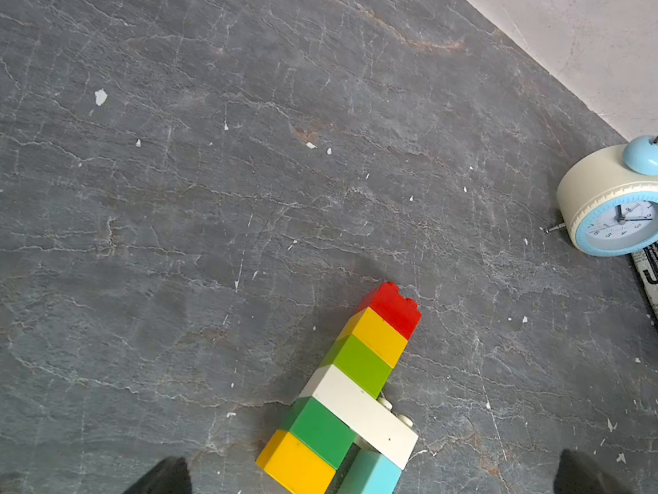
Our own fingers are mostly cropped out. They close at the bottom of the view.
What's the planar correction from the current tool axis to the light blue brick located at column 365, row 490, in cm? left: 0.4 centimetres, then down: 9.8 centimetres
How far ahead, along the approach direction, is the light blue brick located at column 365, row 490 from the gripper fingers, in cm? 6.5 centimetres
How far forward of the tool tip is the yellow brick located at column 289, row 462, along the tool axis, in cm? 6.4 centimetres
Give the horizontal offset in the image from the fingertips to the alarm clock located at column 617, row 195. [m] right: 0.191 metres
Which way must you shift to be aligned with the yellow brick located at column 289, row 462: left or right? left
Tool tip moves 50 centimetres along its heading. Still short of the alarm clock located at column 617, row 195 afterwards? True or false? false
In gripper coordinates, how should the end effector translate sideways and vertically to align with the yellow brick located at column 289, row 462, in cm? left: 4.1 centimetres, then down: 7.7 centimetres
